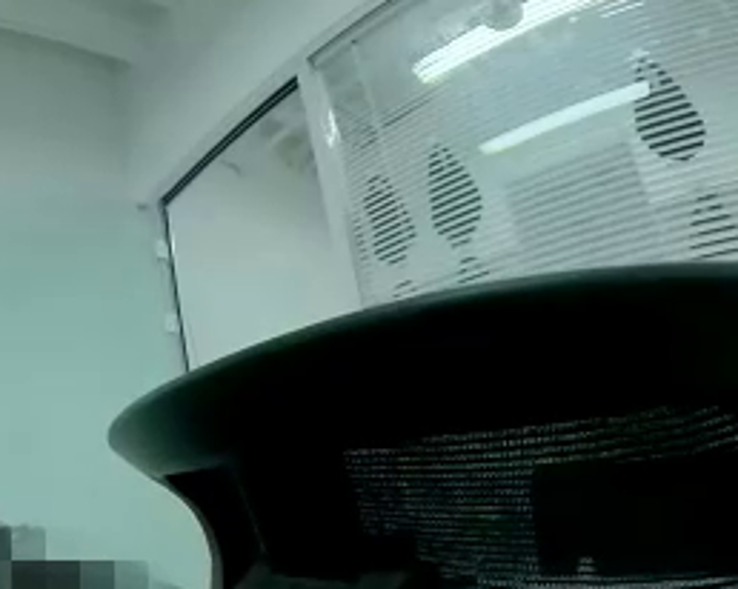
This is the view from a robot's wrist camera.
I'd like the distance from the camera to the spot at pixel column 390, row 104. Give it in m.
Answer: 1.328
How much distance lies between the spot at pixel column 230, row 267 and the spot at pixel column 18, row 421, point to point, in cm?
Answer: 101.5
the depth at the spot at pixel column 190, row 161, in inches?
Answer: 71.4
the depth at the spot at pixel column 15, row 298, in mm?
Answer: 1425
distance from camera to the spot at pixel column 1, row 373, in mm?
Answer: 1279
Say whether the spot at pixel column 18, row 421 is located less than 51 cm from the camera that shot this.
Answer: nope
